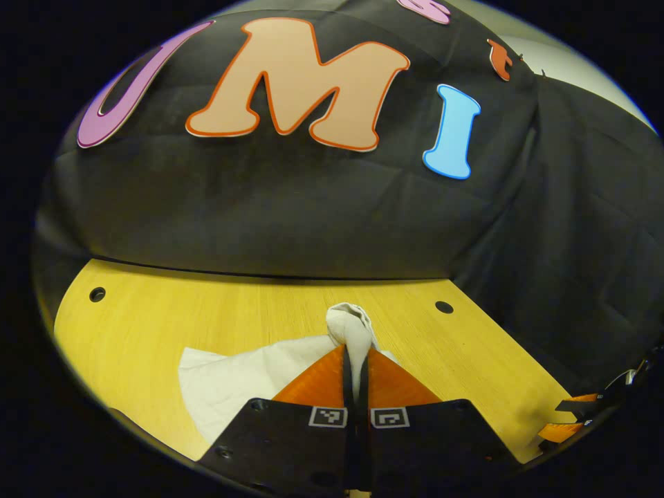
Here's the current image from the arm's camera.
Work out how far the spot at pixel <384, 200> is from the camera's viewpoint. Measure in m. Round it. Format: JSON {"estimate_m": 0.45}
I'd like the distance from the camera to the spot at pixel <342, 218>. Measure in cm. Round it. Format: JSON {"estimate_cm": 45}
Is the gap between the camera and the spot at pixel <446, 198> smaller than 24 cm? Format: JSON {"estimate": false}
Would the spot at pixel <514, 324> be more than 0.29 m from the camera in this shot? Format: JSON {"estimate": true}
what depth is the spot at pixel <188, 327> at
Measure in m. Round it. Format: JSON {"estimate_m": 0.30}
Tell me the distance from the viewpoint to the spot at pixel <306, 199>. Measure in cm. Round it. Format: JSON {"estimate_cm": 40}
